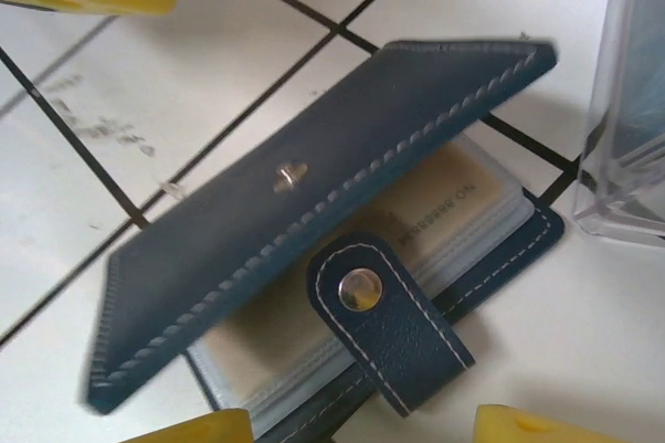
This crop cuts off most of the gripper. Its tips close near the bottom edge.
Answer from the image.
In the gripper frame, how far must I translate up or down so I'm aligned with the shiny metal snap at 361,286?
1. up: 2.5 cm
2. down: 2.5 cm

1

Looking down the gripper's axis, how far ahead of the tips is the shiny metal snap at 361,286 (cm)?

1.8 cm.

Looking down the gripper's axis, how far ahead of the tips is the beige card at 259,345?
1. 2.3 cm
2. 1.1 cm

1

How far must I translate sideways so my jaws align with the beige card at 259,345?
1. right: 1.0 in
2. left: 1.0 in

2

